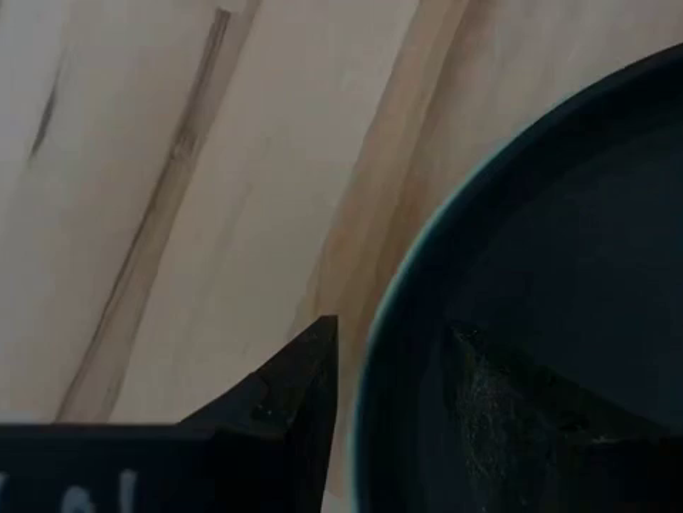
(1) So how far away from us is the spot at pixel 649,178 in this picture? In cm, please.
Solution: 12.6 cm.
(2) Please report the distance between the lens and the spot at pixel 493,43. In cm, please.
Solution: 13.6 cm.
(3) Using depth, how far is the spot at pixel 436,428 from the spot at pixel 197,69? In cm, please.
Solution: 12.8 cm.
(4) I'm wondering how far the spot at pixel 191,254 is from the spot at pixel 680,29. In cm, please.
Solution: 16.3 cm.
(5) So how far is the spot at pixel 493,43 from the spot at pixel 649,178? In cm, please.
Solution: 6.0 cm.
(6) From the camera, how far is the spot at pixel 616,204? In cm, please.
Solution: 12.7 cm.
